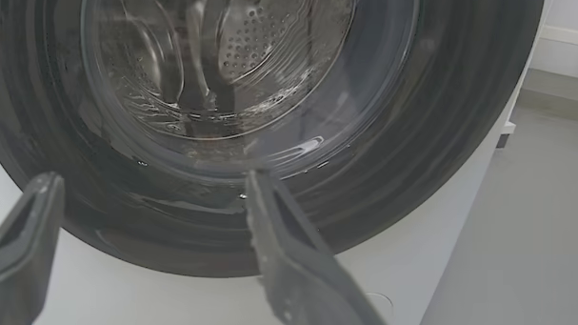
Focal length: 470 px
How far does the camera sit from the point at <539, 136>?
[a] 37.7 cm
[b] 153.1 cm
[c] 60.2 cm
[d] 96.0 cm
b
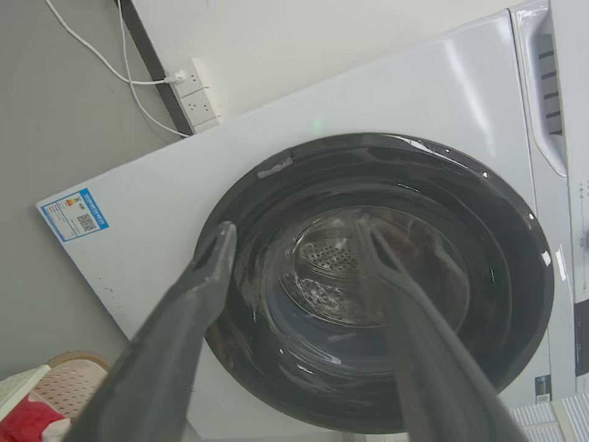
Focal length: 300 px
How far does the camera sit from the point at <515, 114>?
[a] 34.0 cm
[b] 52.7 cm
a
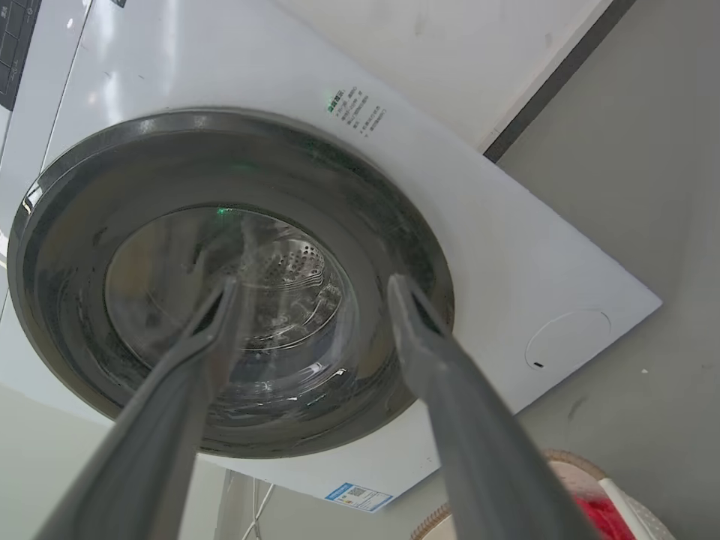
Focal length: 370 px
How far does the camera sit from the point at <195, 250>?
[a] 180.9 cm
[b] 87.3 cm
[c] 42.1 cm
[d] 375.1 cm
c
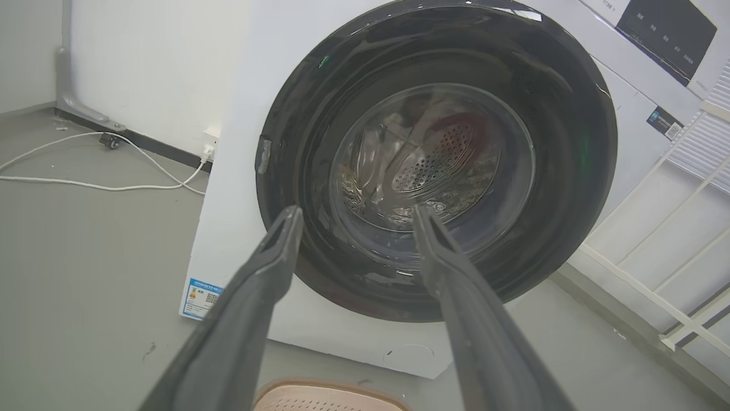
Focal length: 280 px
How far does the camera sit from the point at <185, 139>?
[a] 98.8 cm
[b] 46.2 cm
a
